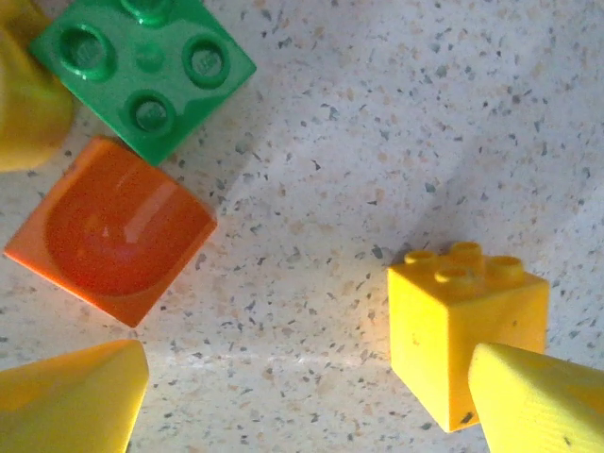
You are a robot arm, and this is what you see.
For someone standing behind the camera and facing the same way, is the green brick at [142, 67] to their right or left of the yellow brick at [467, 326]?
left

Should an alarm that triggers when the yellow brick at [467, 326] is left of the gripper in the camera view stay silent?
yes

